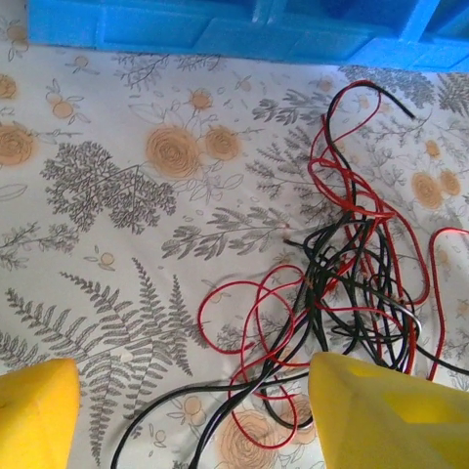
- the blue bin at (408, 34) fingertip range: 35.6 cm.
